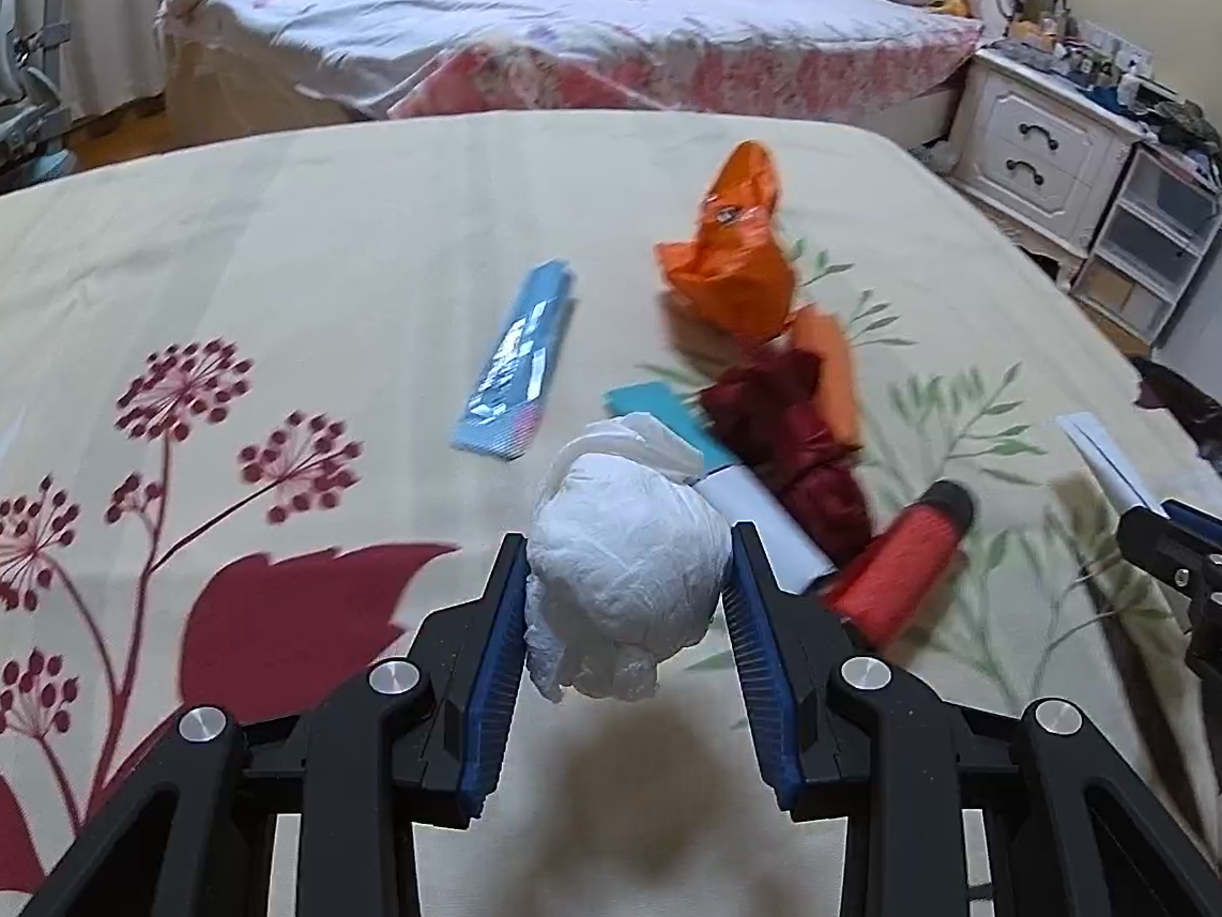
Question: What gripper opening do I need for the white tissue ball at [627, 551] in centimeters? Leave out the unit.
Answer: 3.1

